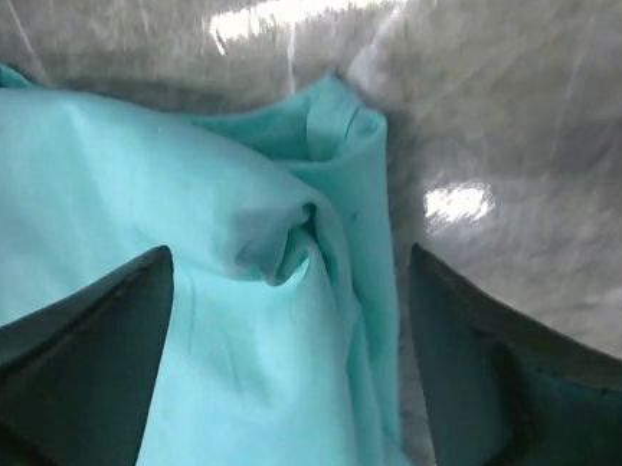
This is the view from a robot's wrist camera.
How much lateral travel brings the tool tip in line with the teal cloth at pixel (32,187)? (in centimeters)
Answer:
It comes to 10.9 cm left.
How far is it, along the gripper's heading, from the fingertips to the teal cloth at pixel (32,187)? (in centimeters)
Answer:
It's 6.8 cm.
